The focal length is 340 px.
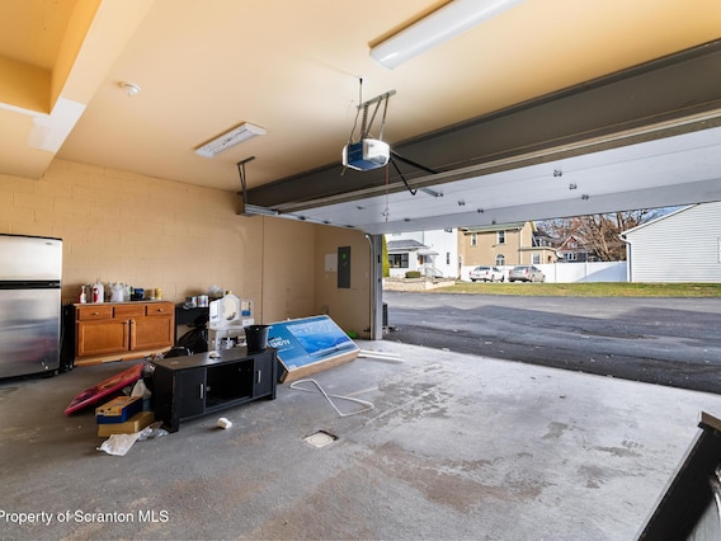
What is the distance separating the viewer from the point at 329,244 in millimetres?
8659

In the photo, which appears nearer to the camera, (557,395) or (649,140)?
(649,140)

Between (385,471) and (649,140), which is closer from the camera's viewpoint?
(385,471)

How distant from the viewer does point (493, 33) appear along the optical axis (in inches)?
97.1

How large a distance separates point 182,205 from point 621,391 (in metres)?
7.55

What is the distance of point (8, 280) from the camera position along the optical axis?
4.24 metres

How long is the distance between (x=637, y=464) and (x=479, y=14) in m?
3.36

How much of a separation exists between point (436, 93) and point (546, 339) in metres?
6.32

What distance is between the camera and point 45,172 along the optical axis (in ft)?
16.4

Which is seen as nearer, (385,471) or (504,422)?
(385,471)

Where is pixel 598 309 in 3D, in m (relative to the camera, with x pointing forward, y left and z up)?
(11.51, -7.85, -1.29)

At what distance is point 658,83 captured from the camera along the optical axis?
9.13 feet

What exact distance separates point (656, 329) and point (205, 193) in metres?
10.8

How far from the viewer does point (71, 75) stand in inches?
96.9

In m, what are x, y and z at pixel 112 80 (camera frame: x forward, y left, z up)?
(3.03, 2.27, 1.73)

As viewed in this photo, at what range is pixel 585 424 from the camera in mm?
3323

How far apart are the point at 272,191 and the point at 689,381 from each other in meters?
7.02

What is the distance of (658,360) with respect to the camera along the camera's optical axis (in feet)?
19.2

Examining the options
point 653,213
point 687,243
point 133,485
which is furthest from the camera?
point 653,213

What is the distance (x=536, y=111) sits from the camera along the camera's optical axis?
3.38 m

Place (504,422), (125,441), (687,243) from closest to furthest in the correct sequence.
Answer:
(125,441), (504,422), (687,243)

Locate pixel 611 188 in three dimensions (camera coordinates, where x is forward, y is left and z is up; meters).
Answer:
(4.54, -3.26, 1.06)

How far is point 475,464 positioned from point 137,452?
2.58 metres
